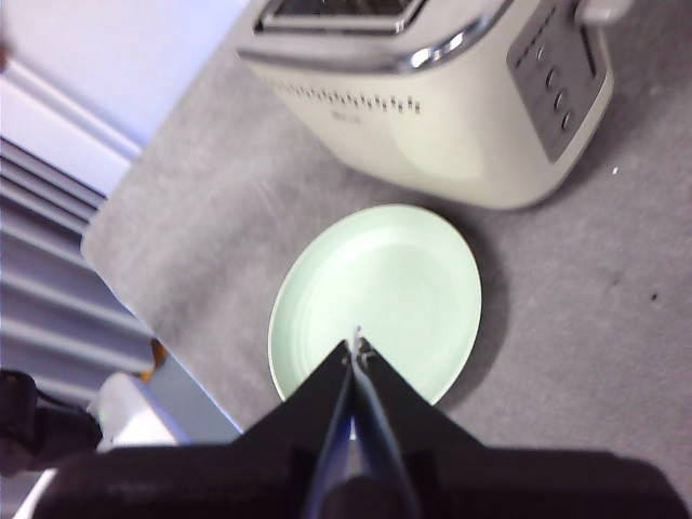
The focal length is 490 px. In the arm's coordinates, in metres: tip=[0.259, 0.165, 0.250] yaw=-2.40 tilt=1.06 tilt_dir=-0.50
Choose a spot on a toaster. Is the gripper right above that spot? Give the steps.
Toaster: pixel (433, 97)
Going straight down, the gripper lands at: (547, 504)
Error right in the picture ≈ 0.006 m (as if seen from straight overhead; perspective puts the point's pixel left of the landing spot)
Error up in the picture ≈ 0.195 m
Picture right, in the arm's axes = (cos(yaw), sin(yaw)) = (cos(-2.40), sin(-2.40)) = (-0.737, -0.675)
Picture up, in the arm's axes = (-sin(yaw), cos(yaw)) = (0.675, -0.737)
Move = error right × picture right + error up × picture up = 0.006 × (-0.737, -0.675) + 0.195 × (0.675, -0.737) = (0.127, -0.148) m
New position = tip + move = (0.259, 0.165) + (0.127, -0.148) = (0.386, 0.017) m
Distance to move = √(0.127² + (-0.148)²) = 0.195 m
Lined up (within 0.02 m)? 0.195 ≥ 0.02, so no
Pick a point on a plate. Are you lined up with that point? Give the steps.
Plate: pixel (411, 270)
Going straight down, the gripper lands at: (547, 504)
Error right in the picture ≈ -0.074 m
Error up in the picture ≈ 0.184 m
Picture right, in the arm's axes = (cos(yaw), sin(yaw)) = (cos(-2.40), sin(-2.40)) = (-0.737, -0.675)
Picture up, in the arm's axes = (-sin(yaw), cos(yaw)) = (0.675, -0.737)
Move = error right × picture right + error up × picture up = -0.074 × (-0.737, -0.675) + 0.184 × (0.675, -0.737) = (0.179, -0.086) m
New position = tip + move = (0.259, 0.165) + (0.179, -0.086) = (0.438, 0.079) m
Distance to move = √(0.179² + (-0.086)²) = 0.199 m
Lined up (within 0.02 m)? 0.199 ≥ 0.02, so no
